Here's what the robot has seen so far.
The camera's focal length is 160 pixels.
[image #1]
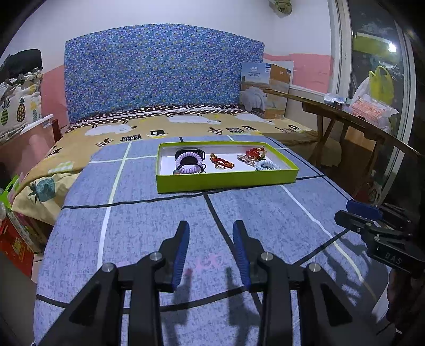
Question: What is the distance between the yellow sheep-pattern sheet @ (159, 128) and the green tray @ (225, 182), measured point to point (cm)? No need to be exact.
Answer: ~69 centimetres.

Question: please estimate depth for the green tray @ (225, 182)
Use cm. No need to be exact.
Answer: ~27 centimetres.

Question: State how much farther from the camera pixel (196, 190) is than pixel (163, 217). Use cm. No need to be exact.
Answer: ~5 centimetres.

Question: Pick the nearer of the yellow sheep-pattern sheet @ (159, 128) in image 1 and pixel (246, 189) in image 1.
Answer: Pixel (246, 189) in image 1.

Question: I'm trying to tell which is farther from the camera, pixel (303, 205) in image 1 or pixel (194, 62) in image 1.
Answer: Pixel (194, 62) in image 1.

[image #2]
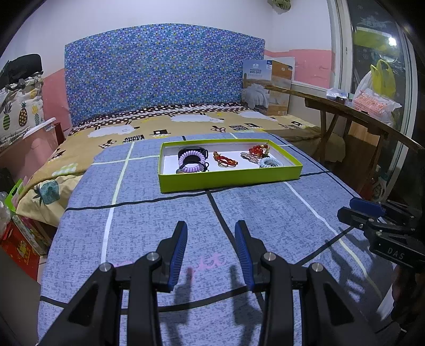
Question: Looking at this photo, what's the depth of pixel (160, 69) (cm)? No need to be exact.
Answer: ~109 centimetres.

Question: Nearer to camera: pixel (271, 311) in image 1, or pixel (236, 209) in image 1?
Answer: Pixel (271, 311) in image 1.

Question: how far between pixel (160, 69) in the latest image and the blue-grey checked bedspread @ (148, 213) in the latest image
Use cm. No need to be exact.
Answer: ~138 centimetres.

